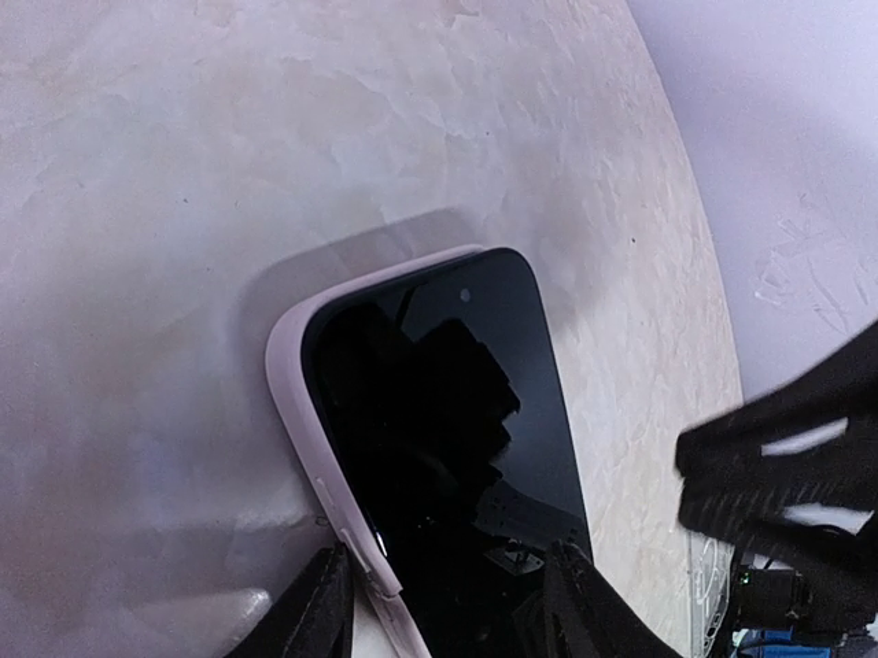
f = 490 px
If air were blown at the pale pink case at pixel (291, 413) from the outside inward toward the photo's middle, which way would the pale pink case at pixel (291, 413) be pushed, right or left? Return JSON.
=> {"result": "right"}
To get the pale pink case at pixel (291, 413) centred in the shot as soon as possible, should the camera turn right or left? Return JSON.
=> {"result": "left"}
